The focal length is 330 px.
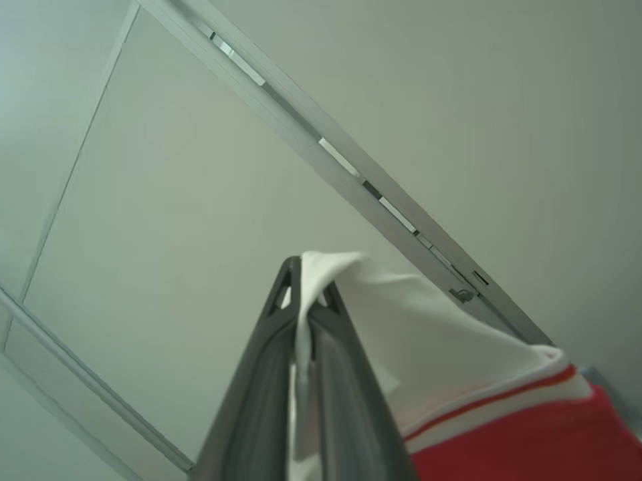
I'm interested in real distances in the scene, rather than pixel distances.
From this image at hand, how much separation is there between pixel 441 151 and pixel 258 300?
0.41 m

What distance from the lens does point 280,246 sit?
0.59 m

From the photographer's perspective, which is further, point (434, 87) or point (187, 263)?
point (187, 263)

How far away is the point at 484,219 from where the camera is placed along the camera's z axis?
50.2 centimetres

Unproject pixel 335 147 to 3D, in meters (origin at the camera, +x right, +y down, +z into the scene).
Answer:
(0.022, -0.144, 0.512)

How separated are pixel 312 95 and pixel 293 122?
0.05 meters

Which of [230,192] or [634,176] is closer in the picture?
[634,176]

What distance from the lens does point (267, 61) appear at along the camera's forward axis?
0.49 m

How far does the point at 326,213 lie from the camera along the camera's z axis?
0.56 m

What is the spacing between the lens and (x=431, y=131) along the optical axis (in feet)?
1.57

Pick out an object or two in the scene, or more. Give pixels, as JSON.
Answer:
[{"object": "garment", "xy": [453, 360]}]

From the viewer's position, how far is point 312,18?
464 mm

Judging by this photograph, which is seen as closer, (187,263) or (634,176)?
(634,176)

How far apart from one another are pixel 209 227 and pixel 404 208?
355 mm

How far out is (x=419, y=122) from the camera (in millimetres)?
479

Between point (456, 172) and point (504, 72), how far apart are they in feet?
0.45

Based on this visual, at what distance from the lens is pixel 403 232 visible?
526mm

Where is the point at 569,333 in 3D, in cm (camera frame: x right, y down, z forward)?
(38.3, 14.4, 53.1)
